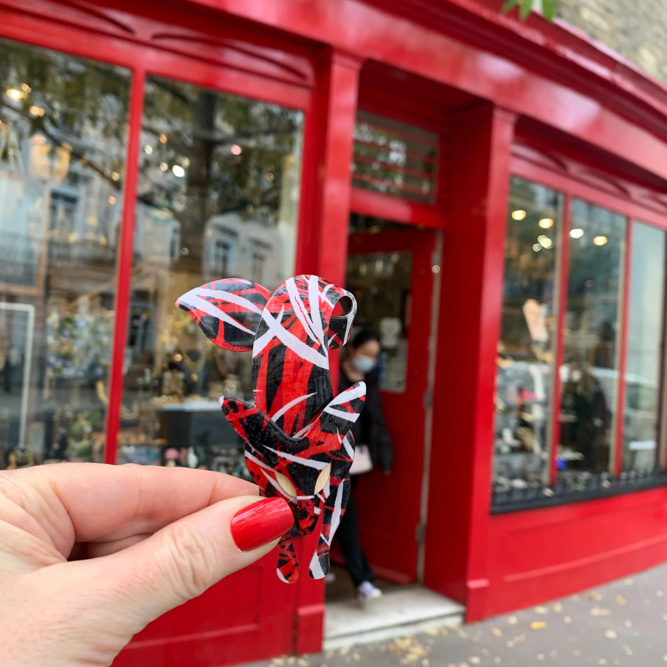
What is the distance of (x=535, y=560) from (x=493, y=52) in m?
4.03

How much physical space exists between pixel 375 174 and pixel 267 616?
122 inches

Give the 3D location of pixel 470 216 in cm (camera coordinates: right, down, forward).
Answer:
(108, -92, 432)

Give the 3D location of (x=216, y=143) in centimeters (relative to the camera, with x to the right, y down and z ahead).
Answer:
(-77, -124, 361)

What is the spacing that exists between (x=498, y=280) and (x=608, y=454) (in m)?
2.66

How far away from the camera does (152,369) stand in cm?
341

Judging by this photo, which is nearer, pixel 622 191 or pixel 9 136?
pixel 9 136

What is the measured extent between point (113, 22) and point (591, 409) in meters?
5.13

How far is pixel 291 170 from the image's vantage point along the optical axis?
3748mm

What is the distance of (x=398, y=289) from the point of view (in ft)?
16.1

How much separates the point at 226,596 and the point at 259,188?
260 centimetres

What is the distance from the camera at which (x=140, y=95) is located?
126 inches

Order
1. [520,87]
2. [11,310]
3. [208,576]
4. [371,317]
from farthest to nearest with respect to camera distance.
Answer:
1. [371,317]
2. [520,87]
3. [11,310]
4. [208,576]

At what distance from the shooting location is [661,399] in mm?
6398

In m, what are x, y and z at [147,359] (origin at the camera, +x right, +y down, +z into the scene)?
(-1.14, 0.16, 3.38)

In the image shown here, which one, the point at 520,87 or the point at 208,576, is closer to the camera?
the point at 208,576

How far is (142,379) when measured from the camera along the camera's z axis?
3367 mm

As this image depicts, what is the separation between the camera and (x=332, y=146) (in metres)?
3.53

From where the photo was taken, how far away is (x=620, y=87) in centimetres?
478

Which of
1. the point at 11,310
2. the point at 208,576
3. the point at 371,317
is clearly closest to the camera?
the point at 208,576

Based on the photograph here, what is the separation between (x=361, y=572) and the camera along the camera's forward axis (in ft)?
13.5

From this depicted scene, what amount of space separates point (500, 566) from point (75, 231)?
12.7 feet
